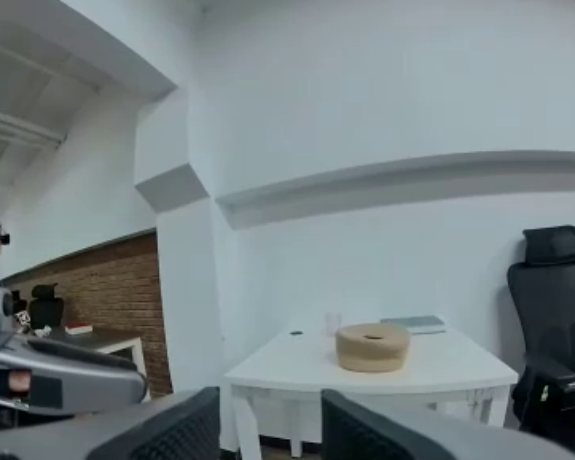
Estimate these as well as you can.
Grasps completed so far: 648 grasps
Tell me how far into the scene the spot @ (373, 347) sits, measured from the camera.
Approximately 22.7 inches.

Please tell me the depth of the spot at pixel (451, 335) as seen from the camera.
Its depth is about 30.8 inches.

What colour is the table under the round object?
White

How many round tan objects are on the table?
One

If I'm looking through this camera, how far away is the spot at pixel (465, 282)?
About 37.8 inches from the camera.

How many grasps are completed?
648 grasps

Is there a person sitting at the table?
No, nobody is sitting at the table.

